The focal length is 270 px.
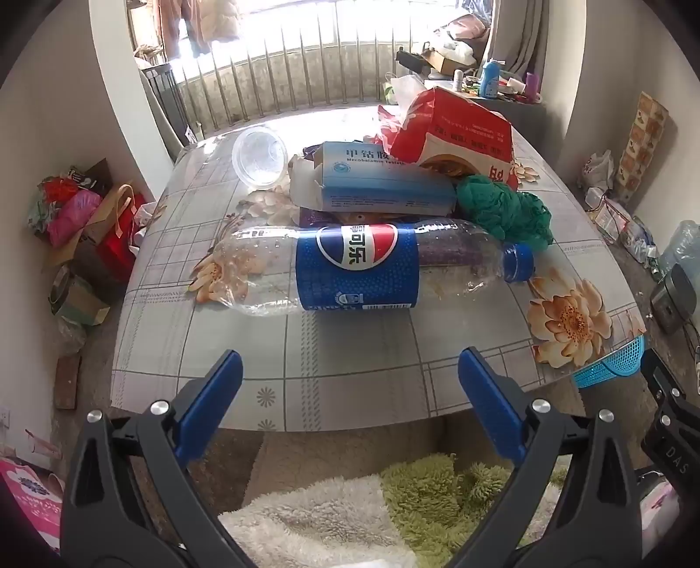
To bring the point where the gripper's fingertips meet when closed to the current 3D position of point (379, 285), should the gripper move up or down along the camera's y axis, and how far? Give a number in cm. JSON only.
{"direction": "up", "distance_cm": 3.0}

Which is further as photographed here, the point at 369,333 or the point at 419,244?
the point at 369,333

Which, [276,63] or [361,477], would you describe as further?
[276,63]

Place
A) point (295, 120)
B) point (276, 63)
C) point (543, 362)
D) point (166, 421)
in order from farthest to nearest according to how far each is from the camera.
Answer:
point (276, 63), point (295, 120), point (543, 362), point (166, 421)

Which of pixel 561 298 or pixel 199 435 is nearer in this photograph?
pixel 199 435

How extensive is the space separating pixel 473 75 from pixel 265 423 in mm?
1959

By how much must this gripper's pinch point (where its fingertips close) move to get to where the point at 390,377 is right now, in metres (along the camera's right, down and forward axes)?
(0.027, 0.036, 0.051)

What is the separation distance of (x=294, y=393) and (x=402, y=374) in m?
0.079

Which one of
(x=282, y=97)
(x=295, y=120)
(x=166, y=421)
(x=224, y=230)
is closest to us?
(x=166, y=421)

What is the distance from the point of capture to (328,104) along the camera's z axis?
209.3 centimetres

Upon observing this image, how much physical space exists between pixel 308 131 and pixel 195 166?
9.80 inches

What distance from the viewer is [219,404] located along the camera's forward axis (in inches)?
3.32

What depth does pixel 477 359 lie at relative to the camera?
0.095 metres

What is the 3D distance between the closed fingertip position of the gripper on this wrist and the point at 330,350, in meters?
0.072

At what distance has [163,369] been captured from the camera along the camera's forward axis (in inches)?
7.53

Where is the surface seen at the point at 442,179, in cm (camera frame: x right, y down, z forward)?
(9.5, -10.3, 25.6)

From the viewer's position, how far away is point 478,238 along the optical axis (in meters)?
0.174

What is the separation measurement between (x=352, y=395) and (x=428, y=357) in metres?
0.062

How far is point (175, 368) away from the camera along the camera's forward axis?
0.632 feet

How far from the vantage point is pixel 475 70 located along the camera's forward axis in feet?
3.932

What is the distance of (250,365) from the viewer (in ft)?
0.633

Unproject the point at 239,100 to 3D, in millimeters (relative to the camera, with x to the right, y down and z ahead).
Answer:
(-1025, -1619, 1897)

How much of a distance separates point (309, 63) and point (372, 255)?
2.443 m

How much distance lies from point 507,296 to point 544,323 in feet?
0.147

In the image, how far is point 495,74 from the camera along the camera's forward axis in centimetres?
80.6

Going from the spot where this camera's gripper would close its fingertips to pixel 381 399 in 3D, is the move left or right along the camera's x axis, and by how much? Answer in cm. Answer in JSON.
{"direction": "right", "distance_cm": 2.1}

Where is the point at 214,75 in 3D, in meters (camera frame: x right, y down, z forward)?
(-1.221, -1.796, 1.631)
